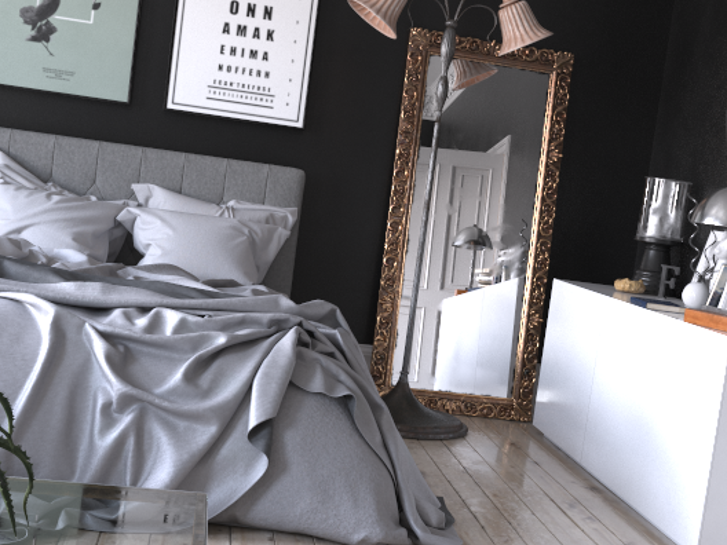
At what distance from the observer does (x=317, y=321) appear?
16.4ft

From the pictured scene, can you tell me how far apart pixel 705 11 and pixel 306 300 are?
280cm

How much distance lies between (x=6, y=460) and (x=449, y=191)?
357cm

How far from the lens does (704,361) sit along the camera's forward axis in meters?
4.62

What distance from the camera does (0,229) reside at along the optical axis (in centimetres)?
620

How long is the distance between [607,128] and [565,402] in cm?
189

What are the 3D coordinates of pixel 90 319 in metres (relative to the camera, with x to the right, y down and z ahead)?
(-0.97, 0.17, 4.43)

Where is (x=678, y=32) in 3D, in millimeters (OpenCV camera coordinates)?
(1860, -1421, 7154)

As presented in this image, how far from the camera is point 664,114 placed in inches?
284

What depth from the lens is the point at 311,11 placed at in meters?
6.98

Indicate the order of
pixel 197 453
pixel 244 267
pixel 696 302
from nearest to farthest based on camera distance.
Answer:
pixel 197 453, pixel 696 302, pixel 244 267

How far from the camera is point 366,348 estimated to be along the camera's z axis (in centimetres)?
722

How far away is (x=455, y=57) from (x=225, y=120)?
1.37 meters

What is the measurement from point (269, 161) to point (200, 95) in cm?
53

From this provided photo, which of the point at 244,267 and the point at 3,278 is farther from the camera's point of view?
the point at 244,267

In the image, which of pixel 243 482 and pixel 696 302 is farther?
pixel 696 302

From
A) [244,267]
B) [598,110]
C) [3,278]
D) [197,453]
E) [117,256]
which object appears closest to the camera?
[197,453]

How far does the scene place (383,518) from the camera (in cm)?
426

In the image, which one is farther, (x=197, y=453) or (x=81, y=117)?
(x=81, y=117)

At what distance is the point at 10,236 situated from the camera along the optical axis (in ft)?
20.3

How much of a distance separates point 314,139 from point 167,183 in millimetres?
881

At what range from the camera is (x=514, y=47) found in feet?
21.0

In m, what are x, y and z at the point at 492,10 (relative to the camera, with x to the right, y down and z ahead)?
(0.68, -1.38, 6.46)
